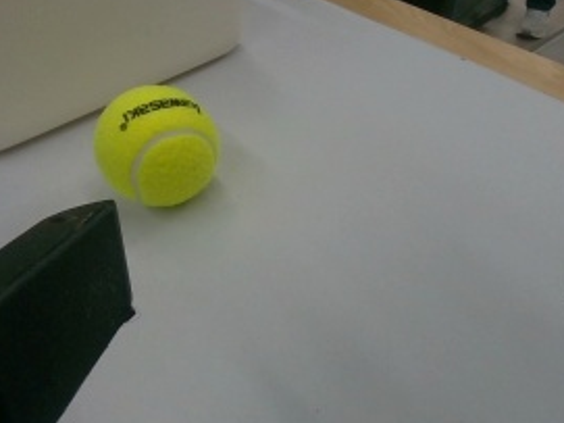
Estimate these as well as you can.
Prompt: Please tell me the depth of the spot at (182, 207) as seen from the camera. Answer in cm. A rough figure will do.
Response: About 28 cm.

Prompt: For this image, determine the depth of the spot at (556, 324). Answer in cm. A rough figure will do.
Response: Around 21 cm.

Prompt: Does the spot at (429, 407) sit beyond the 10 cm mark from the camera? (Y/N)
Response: Y

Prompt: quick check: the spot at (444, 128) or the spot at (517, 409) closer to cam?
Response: It's the spot at (517, 409).

